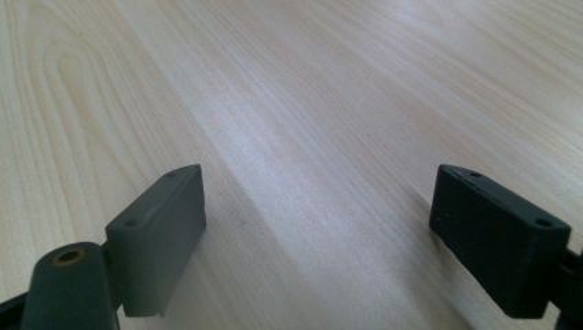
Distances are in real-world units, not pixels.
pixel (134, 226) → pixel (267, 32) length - 0.124 metres
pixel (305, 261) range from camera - 0.098 metres
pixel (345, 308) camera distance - 0.091 metres
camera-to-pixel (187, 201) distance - 0.080 metres
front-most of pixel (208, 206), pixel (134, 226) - pixel (134, 226)
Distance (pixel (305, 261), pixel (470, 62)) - 0.122 metres
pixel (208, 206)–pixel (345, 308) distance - 0.057 metres
